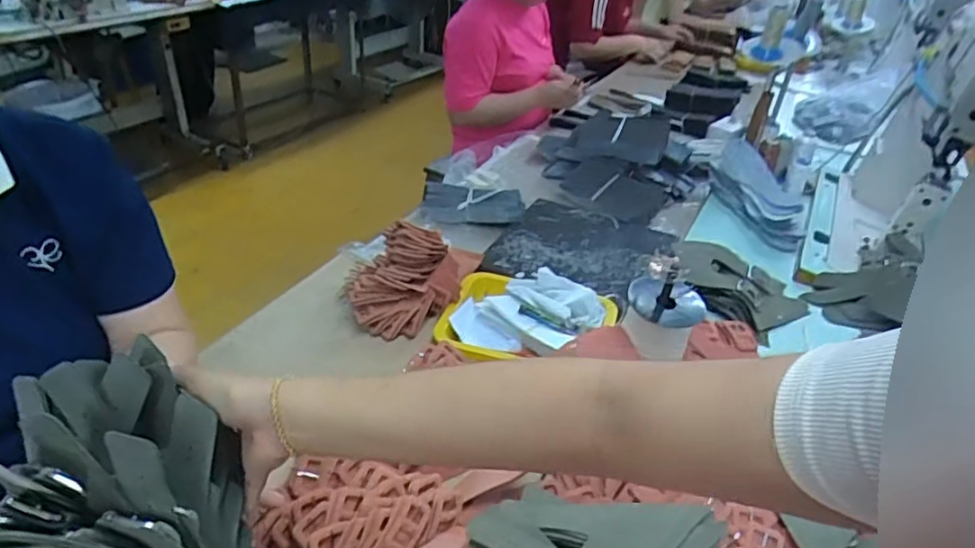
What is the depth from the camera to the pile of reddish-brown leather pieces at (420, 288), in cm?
98.7
